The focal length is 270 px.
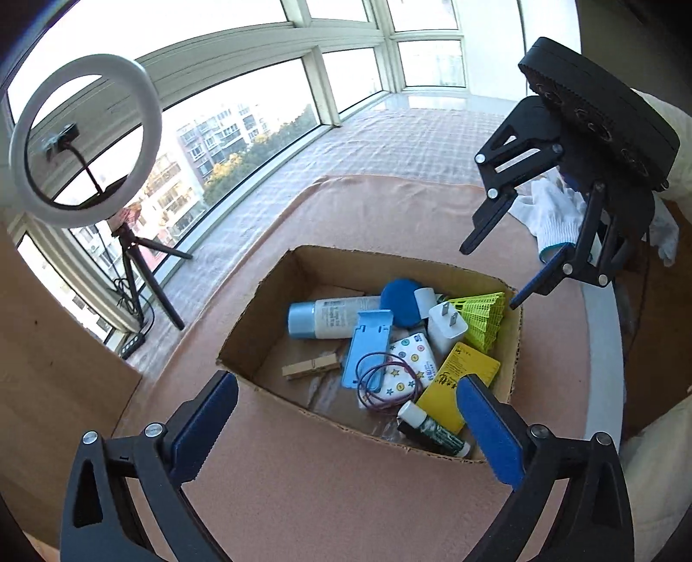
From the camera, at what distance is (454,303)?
240 mm

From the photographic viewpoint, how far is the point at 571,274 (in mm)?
124

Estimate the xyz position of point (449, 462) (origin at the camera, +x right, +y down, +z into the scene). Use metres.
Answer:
(0.088, 0.143, 0.185)

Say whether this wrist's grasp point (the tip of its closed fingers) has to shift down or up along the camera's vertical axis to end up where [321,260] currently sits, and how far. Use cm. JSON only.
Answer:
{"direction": "up", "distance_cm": 7.6}

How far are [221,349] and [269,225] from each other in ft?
1.012

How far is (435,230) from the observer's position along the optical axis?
36.3 centimetres

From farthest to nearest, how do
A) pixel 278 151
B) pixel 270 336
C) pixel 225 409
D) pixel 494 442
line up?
pixel 278 151 → pixel 270 336 → pixel 225 409 → pixel 494 442

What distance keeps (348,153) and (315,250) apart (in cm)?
45.9

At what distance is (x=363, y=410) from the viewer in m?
0.232

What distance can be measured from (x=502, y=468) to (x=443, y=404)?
13.1 cm

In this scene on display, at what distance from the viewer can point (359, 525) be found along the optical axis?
166 millimetres

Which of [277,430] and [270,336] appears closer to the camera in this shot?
[277,430]

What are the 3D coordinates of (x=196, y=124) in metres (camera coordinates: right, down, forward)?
(-0.355, -0.404, 0.459)

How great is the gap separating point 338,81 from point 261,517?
1278 mm

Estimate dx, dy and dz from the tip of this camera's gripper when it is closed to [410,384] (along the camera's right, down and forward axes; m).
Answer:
(0.052, 0.036, 0.074)

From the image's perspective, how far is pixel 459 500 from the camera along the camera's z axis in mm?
160

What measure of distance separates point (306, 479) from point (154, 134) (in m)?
0.426

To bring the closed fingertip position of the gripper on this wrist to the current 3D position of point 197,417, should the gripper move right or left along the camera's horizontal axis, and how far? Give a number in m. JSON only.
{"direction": "left", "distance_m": 0.049}

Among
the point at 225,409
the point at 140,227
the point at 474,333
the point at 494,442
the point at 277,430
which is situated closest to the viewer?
the point at 494,442

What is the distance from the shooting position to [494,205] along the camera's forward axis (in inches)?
5.83

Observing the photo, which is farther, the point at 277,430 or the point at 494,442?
the point at 277,430

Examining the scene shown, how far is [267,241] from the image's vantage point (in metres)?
0.443

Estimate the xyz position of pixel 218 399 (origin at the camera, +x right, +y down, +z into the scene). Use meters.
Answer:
(-0.048, 0.039, 0.086)

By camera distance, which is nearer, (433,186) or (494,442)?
(494,442)

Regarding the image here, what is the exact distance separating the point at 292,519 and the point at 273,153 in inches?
32.85

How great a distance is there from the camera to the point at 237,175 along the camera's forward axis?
612mm

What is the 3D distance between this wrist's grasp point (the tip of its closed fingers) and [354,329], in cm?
12.4
